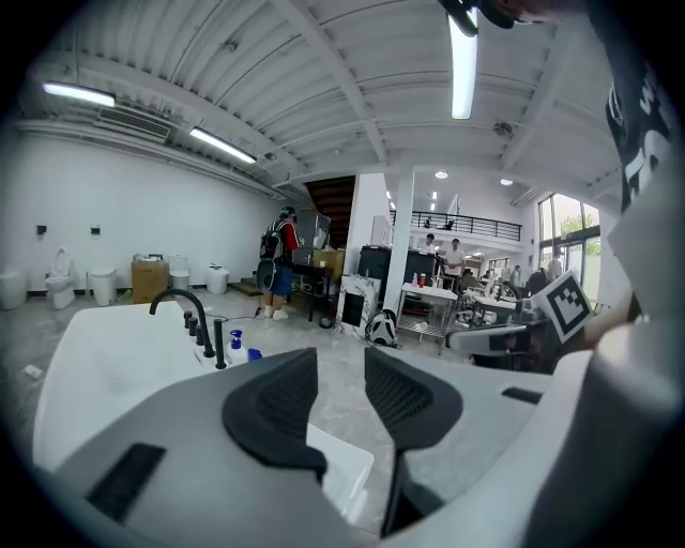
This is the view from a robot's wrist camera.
the person at pixel (280,277) further from lens than the spot at pixel (206,188)
Write 1 for yes and 0 for no.
Answer:
0
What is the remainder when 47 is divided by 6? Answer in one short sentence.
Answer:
The remainder is 5.
quick check: the spot at pixel (390,146) or the spot at pixel (219,164) closer to cam?
Answer:
spot at pixel (390,146)
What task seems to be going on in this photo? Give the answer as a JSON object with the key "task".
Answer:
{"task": "using a gripper near a white bathtub in a room with bathroom fixtures"}
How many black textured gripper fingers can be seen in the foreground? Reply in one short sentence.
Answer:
There are two black gripper fingers in the foreground.
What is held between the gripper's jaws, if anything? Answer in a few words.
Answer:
Nothing, the jaws are empty.
Range to the spot at pixel (358,325), in m? Roughly is fine.
Answer:
2.1
How far does the person at pixel (280,277) sit from the spot at pixel (390,146), in m? Roughly is fine.
Answer:
2.6
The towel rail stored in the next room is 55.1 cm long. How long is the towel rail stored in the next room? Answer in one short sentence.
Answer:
The towel rail is 55.1 cm long.
